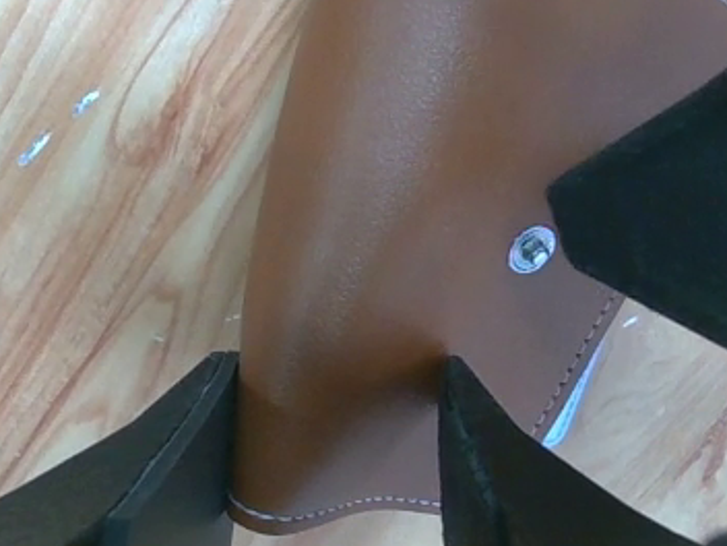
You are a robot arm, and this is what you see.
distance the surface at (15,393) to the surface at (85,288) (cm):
2.2
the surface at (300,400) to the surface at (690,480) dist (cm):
11.5
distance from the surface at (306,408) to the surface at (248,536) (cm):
5.0
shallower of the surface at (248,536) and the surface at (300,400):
surface at (300,400)
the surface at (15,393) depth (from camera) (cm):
14.8
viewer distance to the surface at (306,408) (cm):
13.6
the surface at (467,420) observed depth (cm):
10.9
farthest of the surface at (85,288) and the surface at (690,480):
surface at (690,480)
